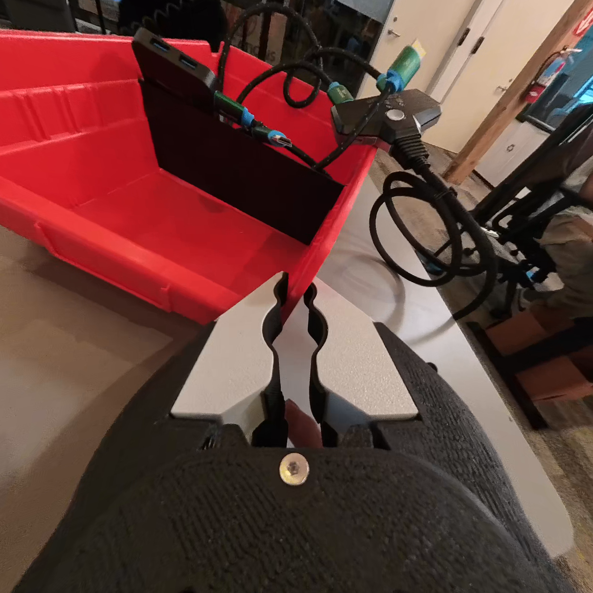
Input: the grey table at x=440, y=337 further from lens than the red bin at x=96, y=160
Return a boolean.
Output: true
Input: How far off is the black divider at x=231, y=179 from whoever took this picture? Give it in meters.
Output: Roughly 0.236 meters.
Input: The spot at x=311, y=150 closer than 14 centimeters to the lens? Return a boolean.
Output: false
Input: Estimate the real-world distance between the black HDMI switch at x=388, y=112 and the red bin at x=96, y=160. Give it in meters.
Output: Roughly 0.245 meters.
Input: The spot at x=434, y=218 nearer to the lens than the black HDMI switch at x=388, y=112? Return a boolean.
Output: false
